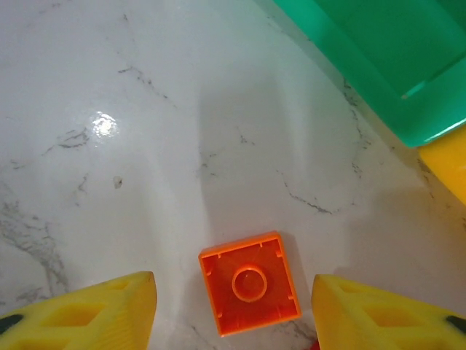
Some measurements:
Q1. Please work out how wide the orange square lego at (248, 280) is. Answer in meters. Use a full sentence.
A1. To grasp the orange square lego at (248, 280), the gripper must open about 0.031m.

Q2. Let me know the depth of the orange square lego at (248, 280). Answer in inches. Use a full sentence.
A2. The distance from the camera to the orange square lego at (248, 280) is 4.3in.

